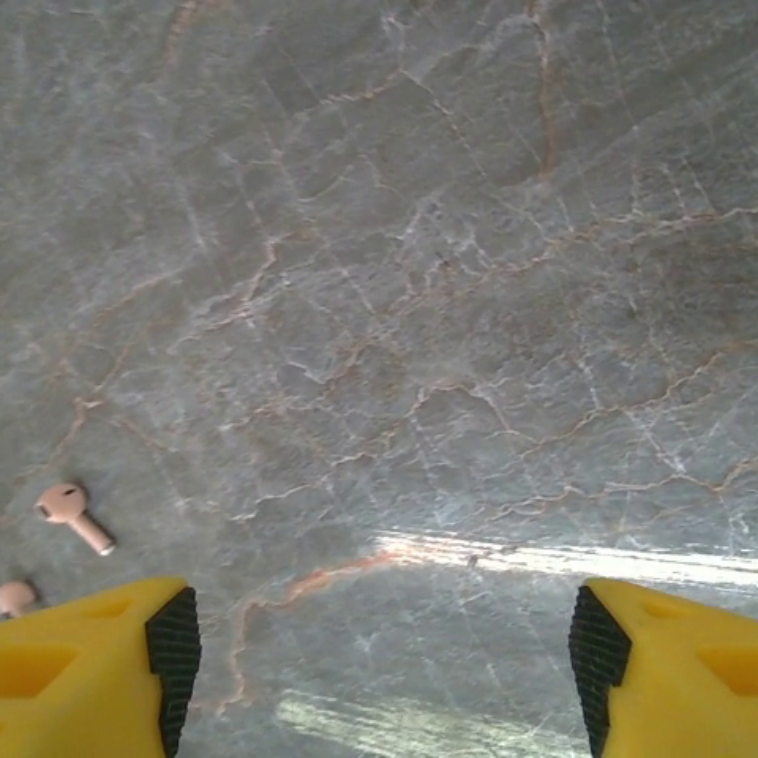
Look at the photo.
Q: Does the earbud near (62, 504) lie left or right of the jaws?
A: left
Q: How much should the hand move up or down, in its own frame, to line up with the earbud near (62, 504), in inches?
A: down: 2.8
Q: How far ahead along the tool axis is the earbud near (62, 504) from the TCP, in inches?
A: 4.6
